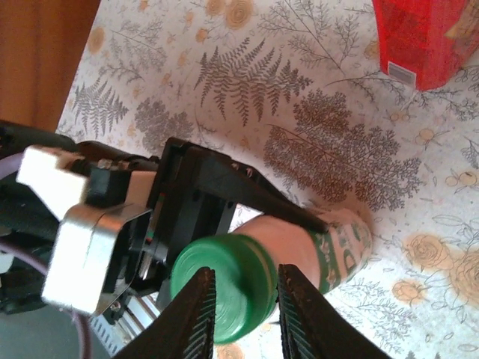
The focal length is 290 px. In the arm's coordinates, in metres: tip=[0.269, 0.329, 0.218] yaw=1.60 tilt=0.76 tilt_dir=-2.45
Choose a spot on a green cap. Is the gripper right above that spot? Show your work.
Green cap: at (245, 269)
Where the gripper would land: (258, 275)
Gap right in the picture: about -0.005 m
Gap up in the picture: about 0.002 m
Picture right, in the arm's axes = (cos(yaw), sin(yaw)) = (cos(1.60), sin(1.60)) = (-0.029, 1.000)
Picture up, in the arm's axes = (-sin(yaw), cos(yaw)) = (-1.000, -0.029)
Move = gap right * picture right + gap up * picture up = -0.005 * (-0.029, 1.000) + 0.002 * (-1.000, -0.029) = (-0.002, -0.005) m
New position = tip + move = (0.269, 0.329) + (-0.002, -0.005) = (0.267, 0.324) m
Length of the move = sqrt((-0.002)^2 + (-0.005)^2) = 0.005 m
Lined up (within 0.02 m)? 0.005 < 0.02, so yes
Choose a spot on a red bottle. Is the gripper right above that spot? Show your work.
Red bottle: at (428, 37)
Where the gripper would land: (258, 275)
Gap right in the picture: about 0.063 m
Gap up in the picture: about 0.120 m
Picture right, in the arm's axes = (cos(yaw), sin(yaw)) = (cos(1.60), sin(1.60)) = (-0.029, 1.000)
Picture up, in the arm's axes = (-sin(yaw), cos(yaw)) = (-1.000, -0.029)
Move = gap right * picture right + gap up * picture up = 0.063 * (-0.029, 1.000) + 0.120 * (-1.000, -0.029) = (-0.122, 0.060) m
New position = tip + move = (0.269, 0.329) + (-0.122, 0.060) = (0.147, 0.389) m
Length of the move = sqrt((-0.122)^2 + 0.060^2) = 0.136 m
Lined up (within 0.02 m)? 0.136 >= 0.02, so no
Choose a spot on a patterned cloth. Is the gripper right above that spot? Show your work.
Patterned cloth: at (273, 84)
Where the gripper would land: (258, 275)
Gap right in the picture: about -0.078 m (measured in the arm's xy plane; from this camera angle, the point appears right of the landing spot)
Gap up in the picture: about 0.164 m
Picture right, in the arm's axes = (cos(yaw), sin(yaw)) = (cos(1.60), sin(1.60)) = (-0.029, 1.000)
Picture up, in the arm's axes = (-sin(yaw), cos(yaw)) = (-1.000, -0.029)
Move = gap right * picture right + gap up * picture up = -0.078 * (-0.029, 1.000) + 0.164 * (-1.000, -0.029) = (-0.162, -0.083) m
New position = tip + move = (0.269, 0.329) + (-0.162, -0.083) = (0.107, 0.246) m
Length of the move = sqrt((-0.162)^2 + (-0.083)^2) = 0.182 m
Lined up (within 0.02 m)? 0.182 >= 0.02, so no
